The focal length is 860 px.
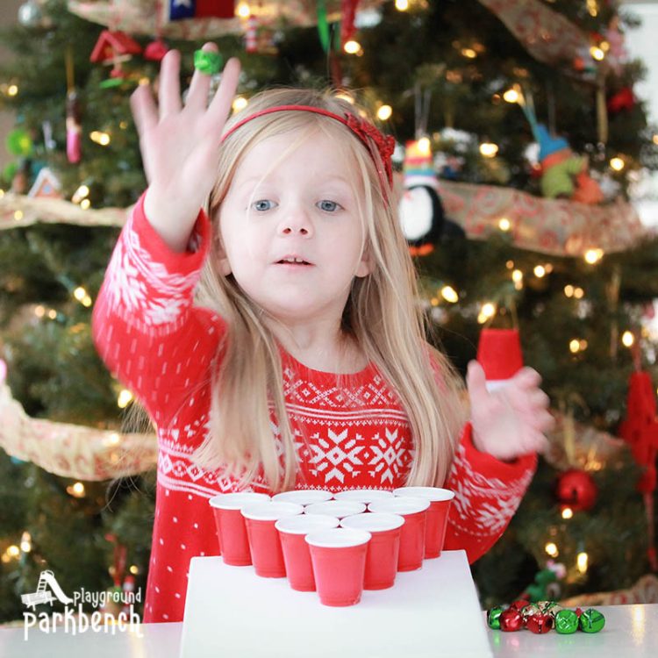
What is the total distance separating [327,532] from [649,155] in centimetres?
228

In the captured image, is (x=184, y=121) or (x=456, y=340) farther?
(x=456, y=340)

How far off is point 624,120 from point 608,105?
6cm

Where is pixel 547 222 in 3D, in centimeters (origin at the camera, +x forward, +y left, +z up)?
(220, -56, 27)

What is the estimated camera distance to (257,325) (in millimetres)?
1009

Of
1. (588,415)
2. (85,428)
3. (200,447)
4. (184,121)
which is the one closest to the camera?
(184,121)

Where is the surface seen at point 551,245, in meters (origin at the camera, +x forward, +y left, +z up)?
(2.20, -0.57, 0.21)

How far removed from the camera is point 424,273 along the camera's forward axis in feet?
6.88

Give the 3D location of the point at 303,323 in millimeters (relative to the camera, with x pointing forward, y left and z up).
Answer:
(1033, 30, 7)

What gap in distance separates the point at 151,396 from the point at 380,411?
274mm

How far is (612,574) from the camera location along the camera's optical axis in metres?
2.27

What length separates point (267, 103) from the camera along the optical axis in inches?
41.8

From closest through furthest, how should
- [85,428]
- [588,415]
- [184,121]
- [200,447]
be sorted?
[184,121], [200,447], [85,428], [588,415]

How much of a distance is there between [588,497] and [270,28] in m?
1.41

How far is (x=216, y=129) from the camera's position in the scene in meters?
0.75

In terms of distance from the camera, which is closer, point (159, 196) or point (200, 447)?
point (159, 196)

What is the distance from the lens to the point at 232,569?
2.34ft

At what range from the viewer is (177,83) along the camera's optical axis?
2.54 ft

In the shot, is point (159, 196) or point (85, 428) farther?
point (85, 428)

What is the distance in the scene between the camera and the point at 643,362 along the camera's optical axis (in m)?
2.52

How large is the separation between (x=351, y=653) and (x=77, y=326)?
5.33 feet

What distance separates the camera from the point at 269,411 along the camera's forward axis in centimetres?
97

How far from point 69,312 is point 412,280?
4.34ft
